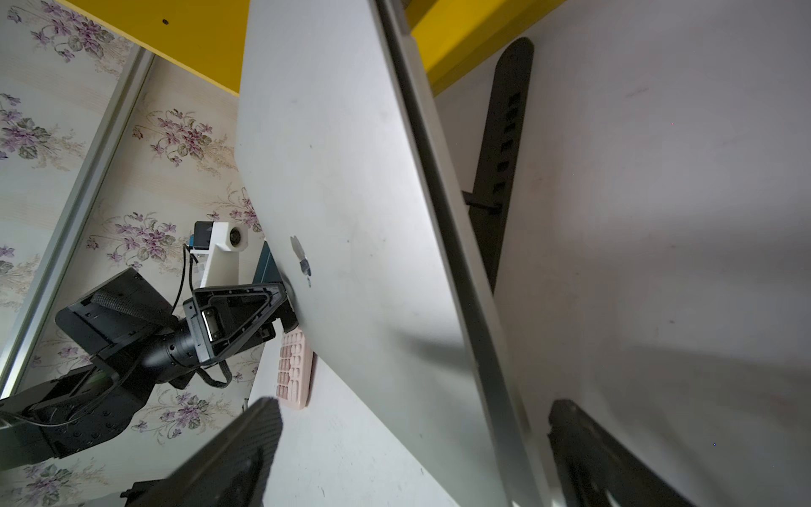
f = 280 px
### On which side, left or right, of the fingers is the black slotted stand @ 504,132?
right

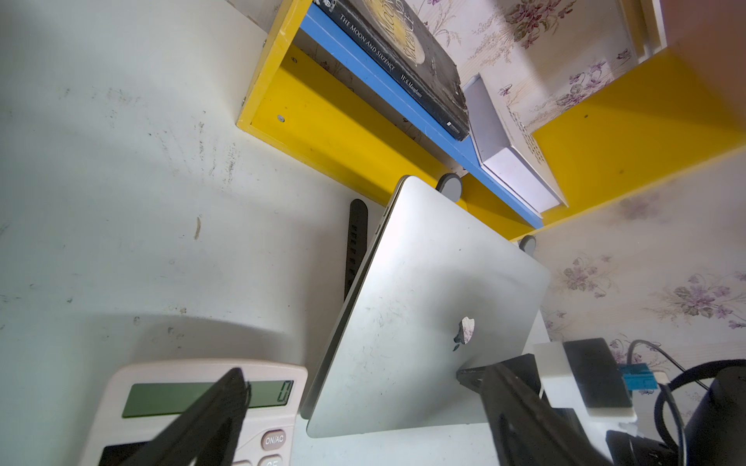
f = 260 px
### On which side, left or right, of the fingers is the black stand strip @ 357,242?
left

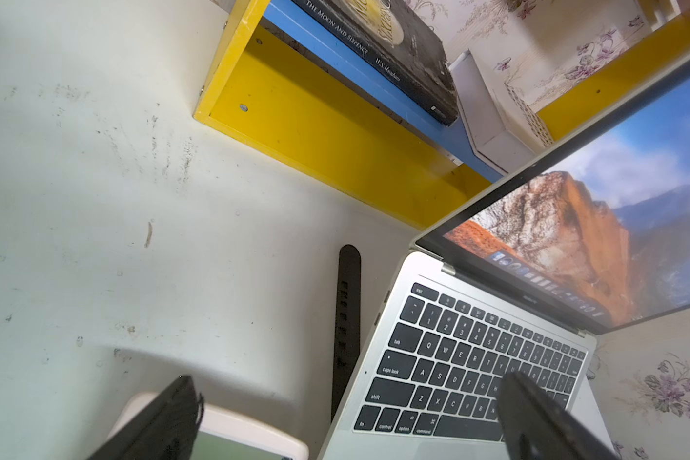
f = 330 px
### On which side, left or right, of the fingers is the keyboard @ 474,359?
right

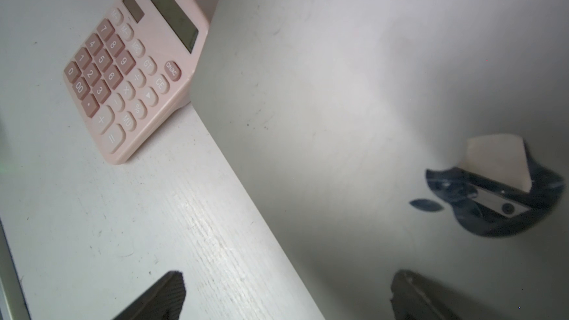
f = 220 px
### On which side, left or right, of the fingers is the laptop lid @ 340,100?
right

